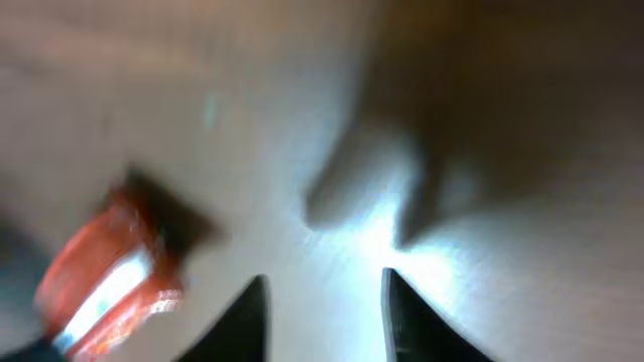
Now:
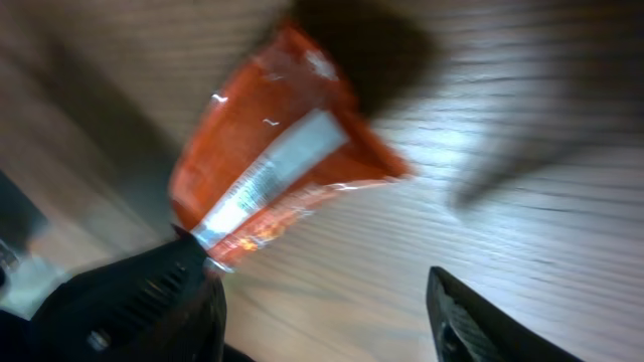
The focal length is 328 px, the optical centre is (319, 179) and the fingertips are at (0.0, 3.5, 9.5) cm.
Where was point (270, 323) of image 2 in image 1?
out of view
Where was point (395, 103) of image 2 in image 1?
[195, 249]
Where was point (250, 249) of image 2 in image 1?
[104, 342]
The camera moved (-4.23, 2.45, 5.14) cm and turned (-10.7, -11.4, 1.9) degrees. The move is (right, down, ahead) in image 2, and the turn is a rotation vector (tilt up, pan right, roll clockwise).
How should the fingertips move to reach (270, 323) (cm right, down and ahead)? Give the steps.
In image 1: out of view, so can't triangulate
Estimated depth ≈ 24.5 cm
Right of the camera = (x - centre x) · depth / focal length = (270 - 319) · 24.5 / 328 = -3.7 cm
Down from the camera = (y - centre y) · depth / focal length = (323 - 179) · 24.5 / 328 = 10.8 cm
Offset = (right, down, depth) - fingertips = (-3.7, 10.8, 24.5) - (0.0, 3.5, 9.5) = (-3.7, 7.3, 15.0) cm
Between the fingers? no
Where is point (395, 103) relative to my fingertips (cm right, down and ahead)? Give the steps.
In image 1: (195, 249)
Lens distortion: small
Corrected for the turn = (195, 249) rotated by (10.7, 11.4, -1.9) degrees = (268, 187)
Disparity in x = 268 - 395 = -127 px
Pixels from centre = 268 - 319 = -51 px
Depth = (focal length · move right - pixels from centre · move ahead) / disparity = (328 · (-4.23) - (-51) · 5.14) / (-127) = (-1387.44 - (-262.14)) / (-127) = -1125.3 / (-127) = 8.9 cm
Right of the camera = (x - centre x) · depth / focal length = (395 - 319) · 8.9 / 328 = 2.1 cm
Down from the camera = (y - centre y) · depth / focal length = (103 - 179) · 8.9 / 328 = -2.1 cm
Offset = (right, down, depth) - fingertips = (2.1, -2.1, 8.9) - (0.0, 3.5, 9.5) = (2.1, -5.6, -0.6) cm
Between the fingers? no
